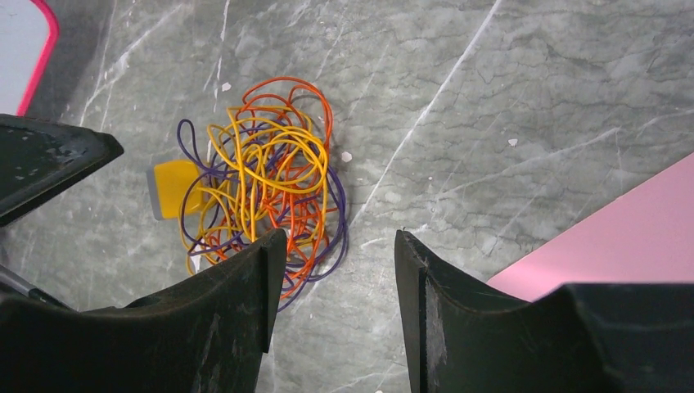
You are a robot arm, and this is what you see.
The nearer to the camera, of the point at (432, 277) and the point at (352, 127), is the point at (432, 277).
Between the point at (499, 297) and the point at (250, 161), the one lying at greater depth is the point at (250, 161).
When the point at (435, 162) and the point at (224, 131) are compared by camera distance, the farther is the point at (224, 131).
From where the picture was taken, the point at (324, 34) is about 0.228 m away.
